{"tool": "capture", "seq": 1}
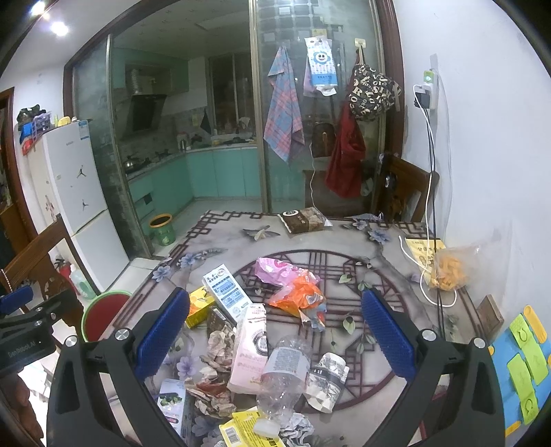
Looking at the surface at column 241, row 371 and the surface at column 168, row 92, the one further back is the surface at column 168, row 92.
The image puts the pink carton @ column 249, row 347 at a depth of twenty-nine centimetres.
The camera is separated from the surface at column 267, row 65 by eighty-seven centimetres.
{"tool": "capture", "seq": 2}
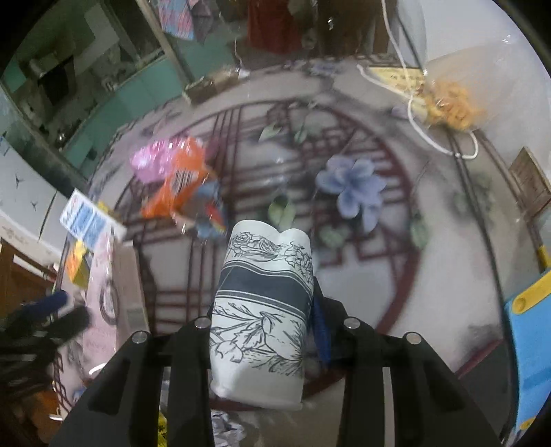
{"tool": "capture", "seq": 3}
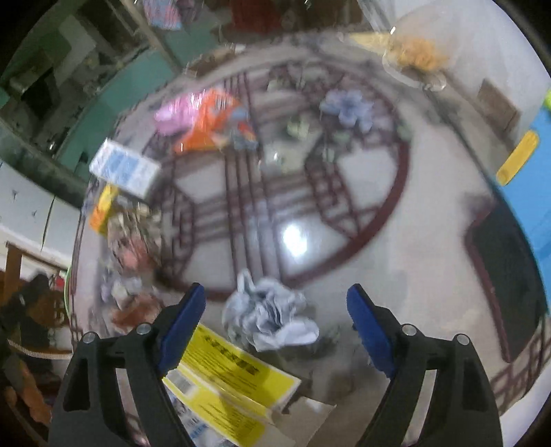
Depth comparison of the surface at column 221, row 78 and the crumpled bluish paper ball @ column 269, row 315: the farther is the surface at column 221, row 78.
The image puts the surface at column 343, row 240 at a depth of eighteen centimetres.
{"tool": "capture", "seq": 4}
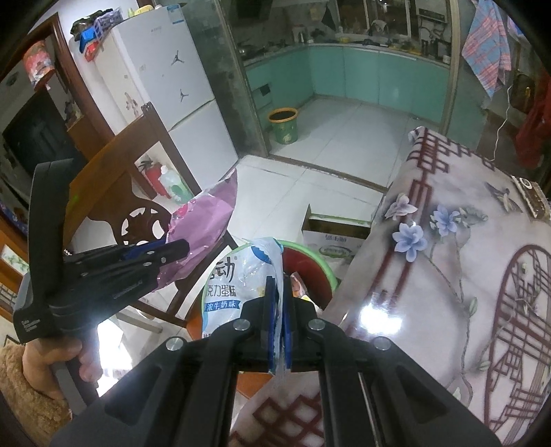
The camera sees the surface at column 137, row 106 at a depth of ninety-three centimetres.
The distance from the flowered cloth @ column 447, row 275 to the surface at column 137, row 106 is one hundred fifty-seven centimetres.
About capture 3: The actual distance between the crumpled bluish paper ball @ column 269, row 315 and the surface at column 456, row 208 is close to twenty-one centimetres.
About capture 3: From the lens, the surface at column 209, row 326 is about eighteen centimetres away.
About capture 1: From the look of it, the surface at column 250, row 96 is two hundred sixty-six centimetres from the camera.
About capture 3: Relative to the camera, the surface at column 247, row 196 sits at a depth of twenty-two centimetres.
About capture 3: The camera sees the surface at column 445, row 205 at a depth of sixteen centimetres.
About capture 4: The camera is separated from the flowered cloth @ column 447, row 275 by twenty-three centimetres.
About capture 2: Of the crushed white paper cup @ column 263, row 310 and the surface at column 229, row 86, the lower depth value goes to the crushed white paper cup @ column 263, row 310.
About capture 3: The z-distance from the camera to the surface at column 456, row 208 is sixteen centimetres.
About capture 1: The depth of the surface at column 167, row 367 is thirty centimetres.
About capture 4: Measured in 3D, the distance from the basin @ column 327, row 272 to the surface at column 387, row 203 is sixteen centimetres.
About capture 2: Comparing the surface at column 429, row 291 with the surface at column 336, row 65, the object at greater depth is the surface at column 336, row 65.
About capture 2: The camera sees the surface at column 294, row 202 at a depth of twenty-one centimetres.
